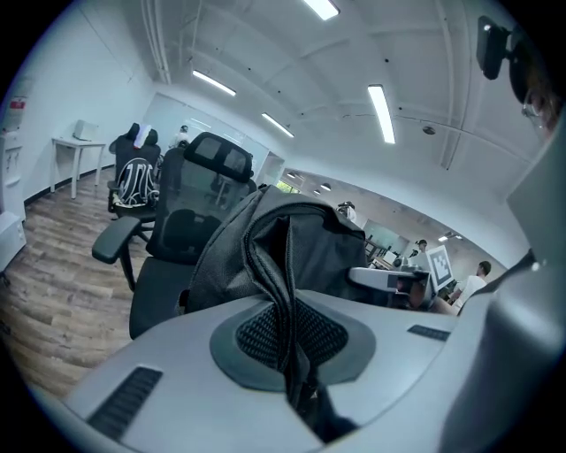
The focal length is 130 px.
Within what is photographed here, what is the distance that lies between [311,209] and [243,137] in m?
5.380

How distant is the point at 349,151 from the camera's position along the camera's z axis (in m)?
3.347

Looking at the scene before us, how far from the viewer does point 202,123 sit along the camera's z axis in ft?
10.762

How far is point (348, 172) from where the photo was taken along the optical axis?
3.383m

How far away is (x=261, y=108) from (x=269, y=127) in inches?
30.84

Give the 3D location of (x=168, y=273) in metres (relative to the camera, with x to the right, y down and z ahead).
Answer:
(-0.570, 0.237, 0.514)

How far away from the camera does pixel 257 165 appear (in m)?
4.905

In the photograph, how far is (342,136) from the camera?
3.472 meters

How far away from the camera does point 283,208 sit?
0.109 metres

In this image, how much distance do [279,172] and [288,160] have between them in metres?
0.620

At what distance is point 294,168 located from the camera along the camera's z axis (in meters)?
4.996

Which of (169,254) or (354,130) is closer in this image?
(169,254)

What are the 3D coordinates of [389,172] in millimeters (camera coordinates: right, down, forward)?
(2498, -1279, 2574)

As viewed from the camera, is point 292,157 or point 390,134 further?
point 292,157

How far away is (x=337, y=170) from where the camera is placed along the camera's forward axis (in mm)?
3663

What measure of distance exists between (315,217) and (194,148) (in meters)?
0.701

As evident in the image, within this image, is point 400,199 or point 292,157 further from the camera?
point 292,157

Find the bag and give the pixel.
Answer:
[309,251]
